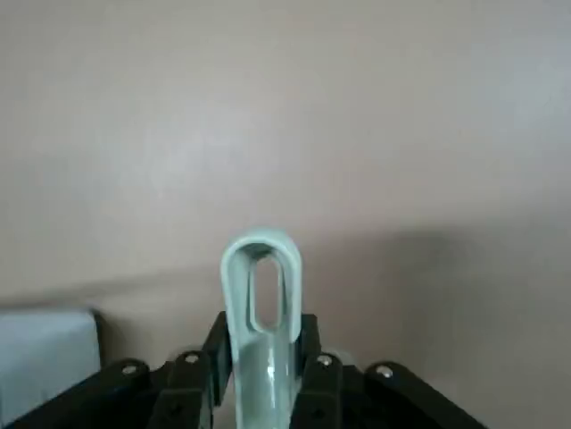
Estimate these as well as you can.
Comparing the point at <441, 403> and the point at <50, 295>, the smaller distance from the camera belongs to the point at <441, 403>.
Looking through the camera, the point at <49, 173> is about 34.4 cm away.
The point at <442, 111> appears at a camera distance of 30.8 cm.
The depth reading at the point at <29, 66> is 33.6 cm.
